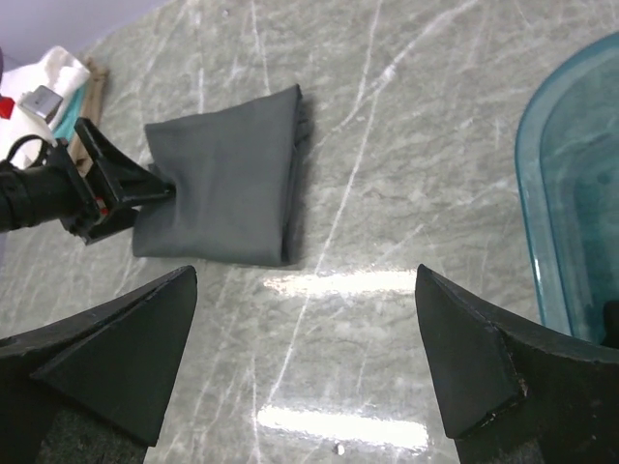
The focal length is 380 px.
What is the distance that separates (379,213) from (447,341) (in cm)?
25.5

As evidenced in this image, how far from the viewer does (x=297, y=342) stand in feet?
1.21

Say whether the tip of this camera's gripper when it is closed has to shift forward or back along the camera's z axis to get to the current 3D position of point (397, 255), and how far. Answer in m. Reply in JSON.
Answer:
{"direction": "forward", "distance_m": 0.194}

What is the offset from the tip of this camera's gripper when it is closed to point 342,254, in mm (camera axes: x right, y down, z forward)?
(30, 5, 220)

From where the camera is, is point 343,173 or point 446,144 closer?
point 446,144

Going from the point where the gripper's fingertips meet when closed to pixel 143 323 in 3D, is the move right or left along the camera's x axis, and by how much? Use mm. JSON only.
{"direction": "left", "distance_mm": 43}

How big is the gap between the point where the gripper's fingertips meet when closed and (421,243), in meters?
0.21

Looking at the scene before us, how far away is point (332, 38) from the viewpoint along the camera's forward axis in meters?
0.44

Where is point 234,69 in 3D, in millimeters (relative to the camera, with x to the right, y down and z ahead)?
(-111, -216, 508)

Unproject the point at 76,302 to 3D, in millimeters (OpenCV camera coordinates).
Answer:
(-352, 105, 551)

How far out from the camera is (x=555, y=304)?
0.685 feet

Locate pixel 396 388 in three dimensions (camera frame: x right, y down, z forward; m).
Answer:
(0.066, 0.132, 0.317)

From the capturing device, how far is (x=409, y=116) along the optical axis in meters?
0.37

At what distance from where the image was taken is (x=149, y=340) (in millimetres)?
108

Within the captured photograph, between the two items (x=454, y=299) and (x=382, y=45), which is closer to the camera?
(x=454, y=299)

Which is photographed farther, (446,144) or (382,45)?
(382,45)

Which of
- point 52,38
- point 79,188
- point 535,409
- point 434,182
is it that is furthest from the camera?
point 52,38

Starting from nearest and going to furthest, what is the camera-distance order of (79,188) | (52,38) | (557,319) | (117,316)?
1. (117,316)
2. (557,319)
3. (79,188)
4. (52,38)

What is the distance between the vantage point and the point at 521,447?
7.4 centimetres

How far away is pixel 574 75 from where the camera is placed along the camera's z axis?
0.23 m

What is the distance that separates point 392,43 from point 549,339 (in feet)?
1.28

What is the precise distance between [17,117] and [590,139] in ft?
1.74

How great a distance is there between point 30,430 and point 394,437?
0.30m

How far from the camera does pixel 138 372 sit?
10.2cm

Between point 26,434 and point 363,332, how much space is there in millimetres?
296

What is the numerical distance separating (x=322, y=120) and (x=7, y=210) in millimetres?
316

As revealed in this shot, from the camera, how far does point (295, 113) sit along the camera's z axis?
40.6cm
